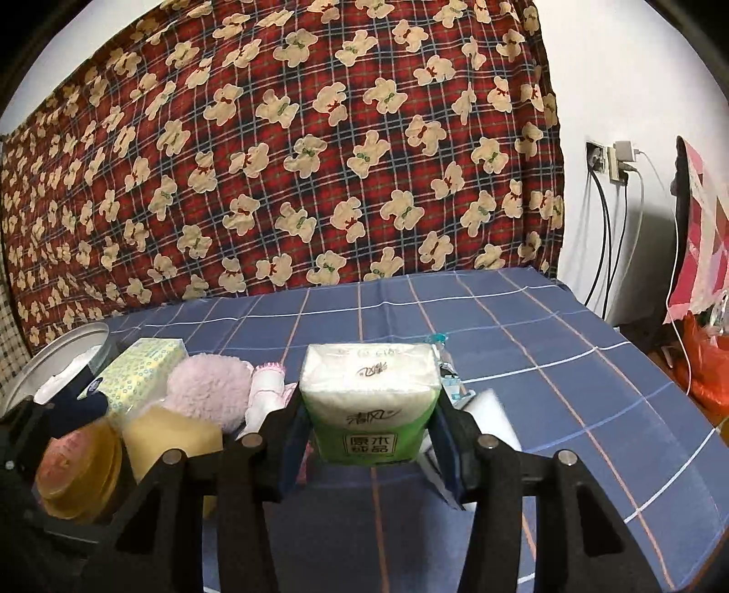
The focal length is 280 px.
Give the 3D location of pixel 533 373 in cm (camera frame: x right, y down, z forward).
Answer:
(16.6, 6.0, 24.2)

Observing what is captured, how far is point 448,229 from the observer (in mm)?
477

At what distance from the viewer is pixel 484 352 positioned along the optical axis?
28.5 cm

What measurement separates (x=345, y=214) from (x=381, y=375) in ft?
1.364

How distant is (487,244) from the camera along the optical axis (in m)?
0.494

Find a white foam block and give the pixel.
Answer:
(495,418)

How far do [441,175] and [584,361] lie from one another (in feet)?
1.189

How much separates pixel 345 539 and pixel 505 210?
0.549 metres

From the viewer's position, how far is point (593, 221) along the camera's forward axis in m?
0.474

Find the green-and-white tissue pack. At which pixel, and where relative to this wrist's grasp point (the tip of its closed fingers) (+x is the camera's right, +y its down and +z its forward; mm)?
(370,406), offset (0, -5, -38)

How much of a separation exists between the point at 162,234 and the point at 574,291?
3.014 ft

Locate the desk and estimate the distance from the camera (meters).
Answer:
[570, 361], 0.244 meters

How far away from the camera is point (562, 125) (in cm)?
38.9

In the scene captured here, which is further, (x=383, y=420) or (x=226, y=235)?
(x=226, y=235)

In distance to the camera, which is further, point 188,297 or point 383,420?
point 188,297

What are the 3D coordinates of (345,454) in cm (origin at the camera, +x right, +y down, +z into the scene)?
(-1.0, 6.2, 11.3)

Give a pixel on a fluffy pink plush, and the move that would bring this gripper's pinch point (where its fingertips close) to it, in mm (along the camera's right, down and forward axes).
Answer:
(207, 392), offset (-110, 17, 33)

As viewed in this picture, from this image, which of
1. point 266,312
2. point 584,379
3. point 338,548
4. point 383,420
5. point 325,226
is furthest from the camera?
point 325,226

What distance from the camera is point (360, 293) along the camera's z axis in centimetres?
45.9

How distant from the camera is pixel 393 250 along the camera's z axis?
19.43 inches

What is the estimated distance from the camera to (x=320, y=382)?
3.66 inches
